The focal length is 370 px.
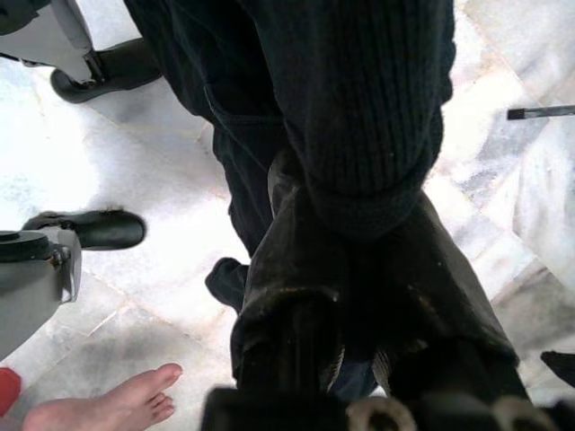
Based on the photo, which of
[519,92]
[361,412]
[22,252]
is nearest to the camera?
[361,412]

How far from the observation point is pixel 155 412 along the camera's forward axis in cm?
65.3

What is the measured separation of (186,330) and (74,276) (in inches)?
14.60

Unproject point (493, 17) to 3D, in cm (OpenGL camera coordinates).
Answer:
(39.9, 38.5, -71.2)

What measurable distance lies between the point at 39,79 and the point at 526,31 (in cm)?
89.9

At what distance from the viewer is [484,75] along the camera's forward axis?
733 mm

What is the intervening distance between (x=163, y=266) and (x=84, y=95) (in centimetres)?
30.9

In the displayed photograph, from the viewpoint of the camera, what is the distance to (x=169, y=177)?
63.3cm

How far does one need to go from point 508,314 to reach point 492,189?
1.052 ft

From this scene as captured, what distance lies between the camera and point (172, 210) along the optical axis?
64.3cm

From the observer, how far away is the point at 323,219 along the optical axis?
63 millimetres

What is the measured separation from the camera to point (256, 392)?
65 millimetres

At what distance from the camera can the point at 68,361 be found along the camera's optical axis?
64.4 centimetres

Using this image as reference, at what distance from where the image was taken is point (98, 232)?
1.922 feet

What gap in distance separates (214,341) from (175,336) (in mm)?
74

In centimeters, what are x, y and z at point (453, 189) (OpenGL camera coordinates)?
(34.6, 5.2, -77.0)

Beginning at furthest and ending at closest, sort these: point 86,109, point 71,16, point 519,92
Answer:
point 519,92
point 86,109
point 71,16

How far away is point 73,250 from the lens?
0.380 meters

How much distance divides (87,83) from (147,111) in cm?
9.5

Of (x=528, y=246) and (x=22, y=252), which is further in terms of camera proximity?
(x=528, y=246)

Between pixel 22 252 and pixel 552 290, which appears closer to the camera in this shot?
pixel 22 252

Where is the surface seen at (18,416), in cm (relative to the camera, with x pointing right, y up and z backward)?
(-47.7, -35.6, -64.0)

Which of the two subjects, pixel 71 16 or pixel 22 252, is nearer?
pixel 22 252
